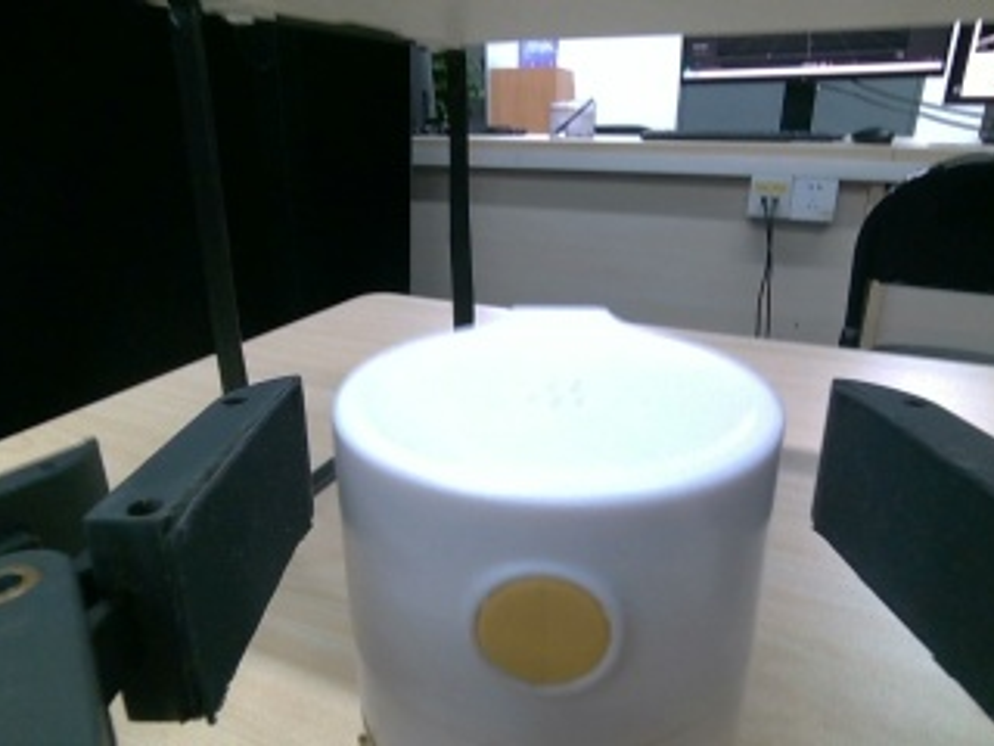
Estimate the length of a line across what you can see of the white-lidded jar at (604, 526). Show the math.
Actual span ≈ 5.2 cm
Edge pixels: (343, 526), (765, 526)
Apparent span = 765 - 343 = 422 px
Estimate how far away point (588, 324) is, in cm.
11.6
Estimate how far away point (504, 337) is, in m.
0.11
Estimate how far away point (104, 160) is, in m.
1.23
